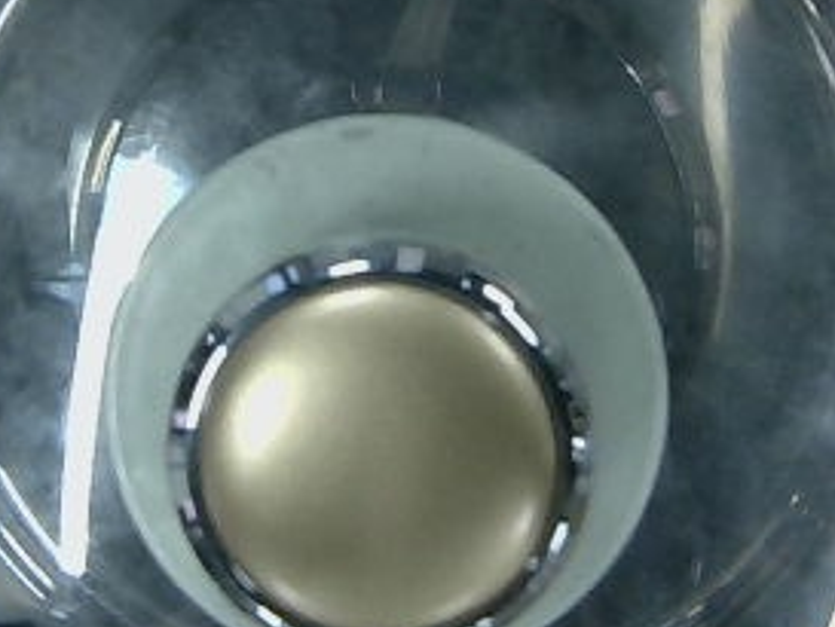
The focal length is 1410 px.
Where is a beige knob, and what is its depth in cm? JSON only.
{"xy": [380, 451], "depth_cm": 14.8}
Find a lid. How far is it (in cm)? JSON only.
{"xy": [405, 136], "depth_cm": 16.7}
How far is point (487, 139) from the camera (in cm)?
16.9
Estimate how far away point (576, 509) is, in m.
0.149
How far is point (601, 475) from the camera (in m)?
0.161
